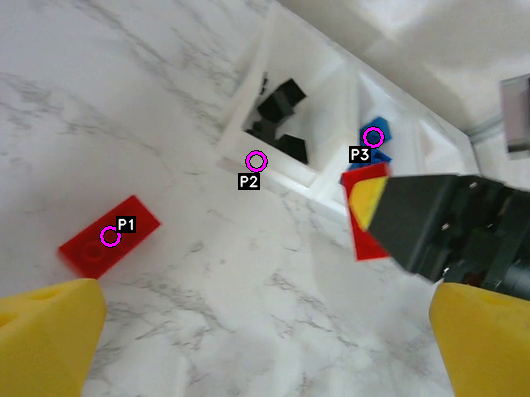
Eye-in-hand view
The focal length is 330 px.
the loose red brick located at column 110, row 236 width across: 1.2 inches
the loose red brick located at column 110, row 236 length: 2.5 inches
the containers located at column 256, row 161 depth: 12.3 inches
